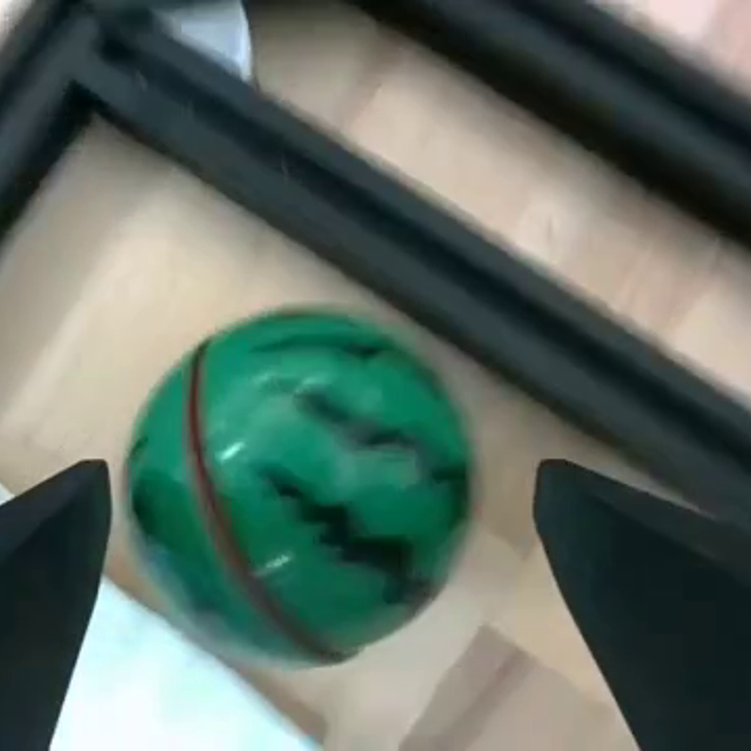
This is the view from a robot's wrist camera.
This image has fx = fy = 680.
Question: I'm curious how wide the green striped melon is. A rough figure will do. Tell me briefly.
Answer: 6cm, roughly.

